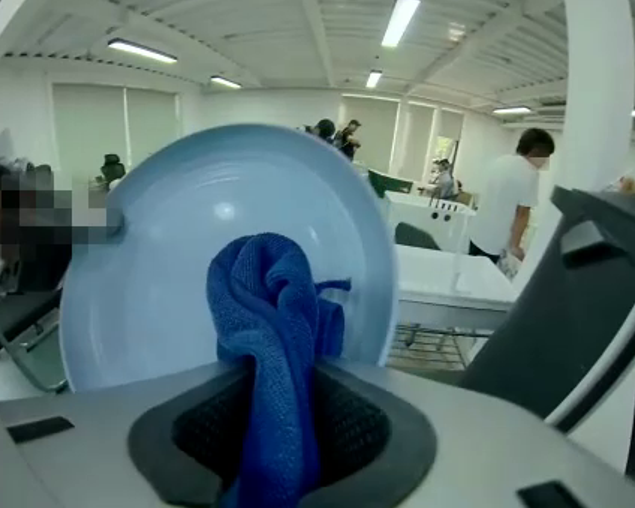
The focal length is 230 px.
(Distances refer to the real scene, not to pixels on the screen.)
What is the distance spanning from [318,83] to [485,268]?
5.31m

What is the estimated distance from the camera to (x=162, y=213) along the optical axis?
0.565 ft

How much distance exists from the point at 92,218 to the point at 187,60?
5.05 m

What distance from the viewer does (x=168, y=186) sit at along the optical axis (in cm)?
17.3

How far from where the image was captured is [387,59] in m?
3.15

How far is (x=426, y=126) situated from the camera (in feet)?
16.71

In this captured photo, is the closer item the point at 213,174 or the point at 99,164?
the point at 213,174

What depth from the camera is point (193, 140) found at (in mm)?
163

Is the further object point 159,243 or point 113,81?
point 113,81

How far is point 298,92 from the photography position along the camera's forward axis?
4.54 meters

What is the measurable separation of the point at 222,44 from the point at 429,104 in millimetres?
4921

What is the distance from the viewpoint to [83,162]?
100.20 inches

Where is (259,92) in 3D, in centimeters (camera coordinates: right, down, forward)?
(-128.3, -386.1, 452.4)

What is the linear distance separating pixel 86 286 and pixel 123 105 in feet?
18.34

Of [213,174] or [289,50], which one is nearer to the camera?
[213,174]

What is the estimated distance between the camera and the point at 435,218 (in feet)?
10.15

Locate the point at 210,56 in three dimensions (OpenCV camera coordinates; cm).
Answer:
(-177.9, -348.9, 286.8)

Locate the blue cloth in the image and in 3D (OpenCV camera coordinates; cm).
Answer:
(268, 298), at (-2.2, 2.1, 10.1)
